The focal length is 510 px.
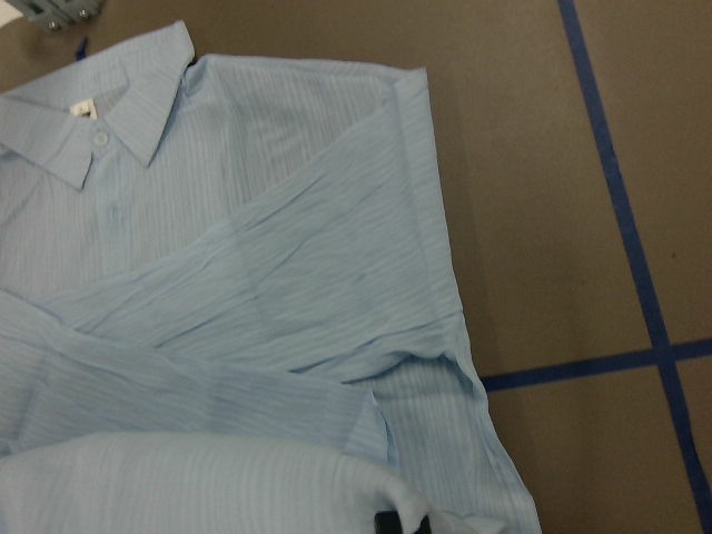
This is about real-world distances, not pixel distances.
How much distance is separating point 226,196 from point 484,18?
23.3cm

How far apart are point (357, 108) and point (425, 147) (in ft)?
0.22

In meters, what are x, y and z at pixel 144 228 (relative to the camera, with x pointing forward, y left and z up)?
(0.417, 0.173, 0.030)

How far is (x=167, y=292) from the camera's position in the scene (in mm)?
402

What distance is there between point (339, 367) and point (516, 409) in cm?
11.9

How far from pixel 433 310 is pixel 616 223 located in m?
0.13

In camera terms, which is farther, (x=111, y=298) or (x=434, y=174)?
(x=111, y=298)

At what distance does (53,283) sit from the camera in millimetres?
431

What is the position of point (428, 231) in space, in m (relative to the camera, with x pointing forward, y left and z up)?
(0.344, -0.048, 0.022)

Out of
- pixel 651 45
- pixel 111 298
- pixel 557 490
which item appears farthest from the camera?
pixel 111 298

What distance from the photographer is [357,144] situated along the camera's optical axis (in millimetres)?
380

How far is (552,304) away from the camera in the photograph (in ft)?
1.08

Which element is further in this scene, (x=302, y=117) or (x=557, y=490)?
(x=302, y=117)

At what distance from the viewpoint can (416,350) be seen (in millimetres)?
337

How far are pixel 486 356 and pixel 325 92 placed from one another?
0.750ft

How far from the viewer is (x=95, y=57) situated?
17.99 inches

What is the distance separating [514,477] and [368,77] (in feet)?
0.97

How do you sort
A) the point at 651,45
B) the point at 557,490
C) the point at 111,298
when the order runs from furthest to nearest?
the point at 111,298 → the point at 651,45 → the point at 557,490

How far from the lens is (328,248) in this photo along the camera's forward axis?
0.37 m

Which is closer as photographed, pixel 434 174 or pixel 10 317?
pixel 434 174

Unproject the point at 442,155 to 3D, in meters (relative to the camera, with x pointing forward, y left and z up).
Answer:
(0.364, -0.060, 0.078)

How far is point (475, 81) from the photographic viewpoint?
0.37 metres

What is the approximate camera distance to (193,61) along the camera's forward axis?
0.43 metres
